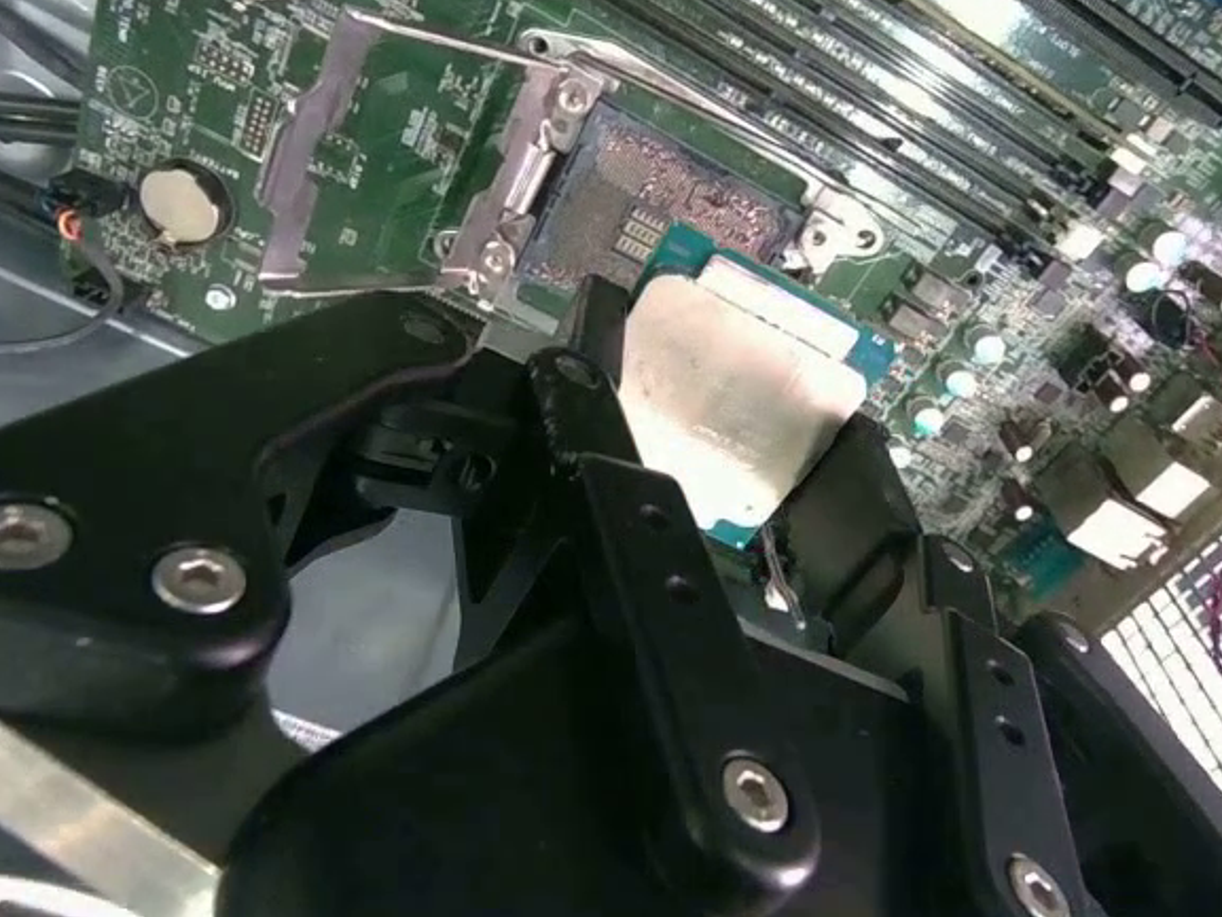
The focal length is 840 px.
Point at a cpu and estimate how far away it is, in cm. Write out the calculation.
Position in the image: (738, 409)
Endpoints: (624, 320), (822, 452)
Apparent size = sqrt((822 - 624)^2 + (452 - 320)^2) = 238 px
Real size ≈ 4.3 cm
Depth = focal length * real size / apparent size = 840 * 4.3 / 238 = 15.2 cm
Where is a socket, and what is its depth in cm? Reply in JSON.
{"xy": [653, 191], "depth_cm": 21.3}
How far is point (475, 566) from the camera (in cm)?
10.9
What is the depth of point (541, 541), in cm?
9.5
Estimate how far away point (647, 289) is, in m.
0.136
